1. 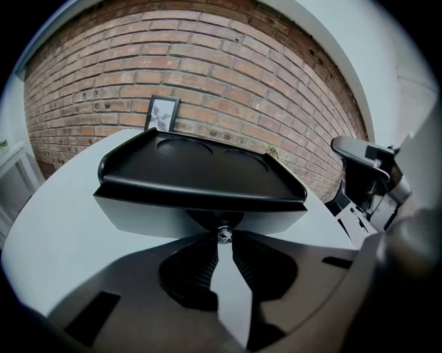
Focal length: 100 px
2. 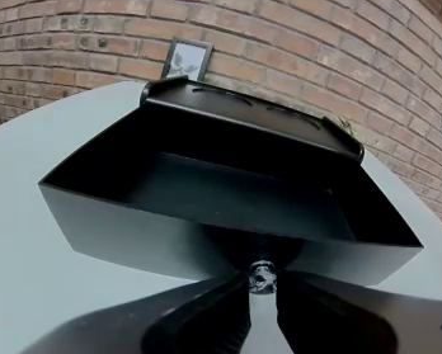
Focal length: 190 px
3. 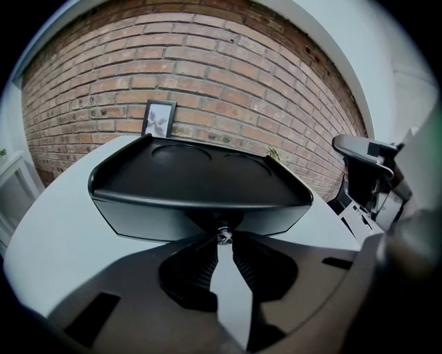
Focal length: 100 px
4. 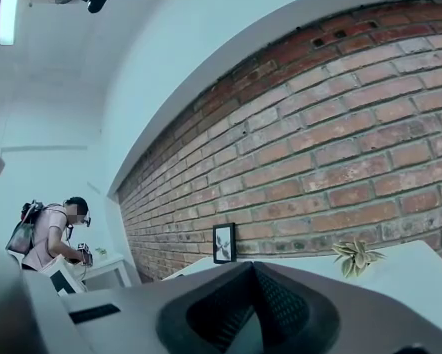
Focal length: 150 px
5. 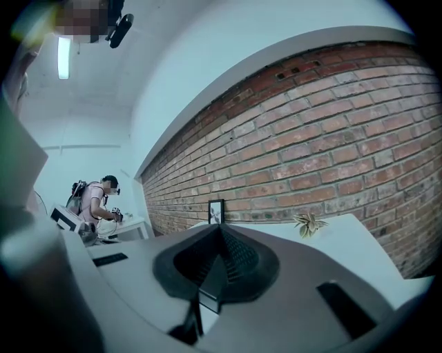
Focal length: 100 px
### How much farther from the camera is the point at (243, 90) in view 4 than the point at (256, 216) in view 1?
39cm

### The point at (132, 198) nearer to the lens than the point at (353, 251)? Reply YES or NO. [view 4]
NO

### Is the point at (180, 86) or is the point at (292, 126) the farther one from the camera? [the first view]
The point at (292, 126)

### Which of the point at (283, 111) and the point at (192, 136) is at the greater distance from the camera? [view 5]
The point at (192, 136)

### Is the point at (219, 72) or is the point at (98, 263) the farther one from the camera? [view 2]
The point at (219, 72)

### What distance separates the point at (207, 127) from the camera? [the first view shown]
40cm

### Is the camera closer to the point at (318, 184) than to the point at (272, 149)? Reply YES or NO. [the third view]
NO

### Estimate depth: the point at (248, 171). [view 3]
15cm

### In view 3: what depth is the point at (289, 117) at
40cm

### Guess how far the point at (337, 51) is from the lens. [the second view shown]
40cm

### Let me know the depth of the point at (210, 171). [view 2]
20cm

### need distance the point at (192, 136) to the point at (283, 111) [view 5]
56cm

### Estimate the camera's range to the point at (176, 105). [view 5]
54cm

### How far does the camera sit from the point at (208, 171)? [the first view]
12cm

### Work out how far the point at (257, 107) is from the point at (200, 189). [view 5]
56cm

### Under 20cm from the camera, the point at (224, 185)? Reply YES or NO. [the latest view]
NO

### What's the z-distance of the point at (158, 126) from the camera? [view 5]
71cm

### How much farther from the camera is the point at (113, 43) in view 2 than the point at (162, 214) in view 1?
37cm

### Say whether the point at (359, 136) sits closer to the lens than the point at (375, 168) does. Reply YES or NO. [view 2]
NO

